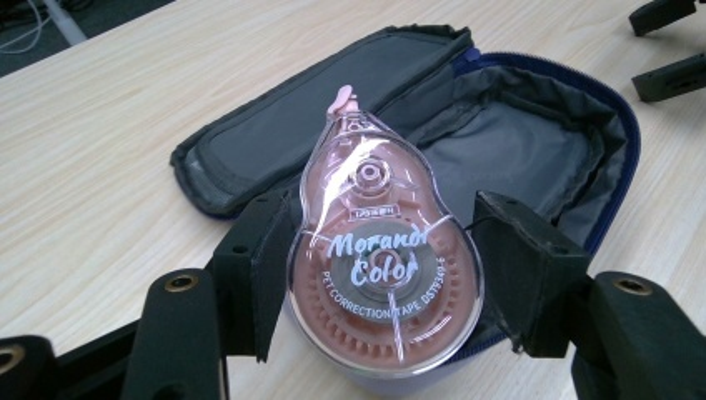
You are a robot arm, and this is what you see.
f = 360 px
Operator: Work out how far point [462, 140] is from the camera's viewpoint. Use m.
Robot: 0.254 m.
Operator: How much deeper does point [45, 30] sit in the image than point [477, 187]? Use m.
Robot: 1.034 m.
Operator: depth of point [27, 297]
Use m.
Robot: 0.206 m.
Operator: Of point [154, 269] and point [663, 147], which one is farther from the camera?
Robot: Point [663, 147].
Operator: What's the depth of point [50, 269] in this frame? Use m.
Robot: 0.215 m.
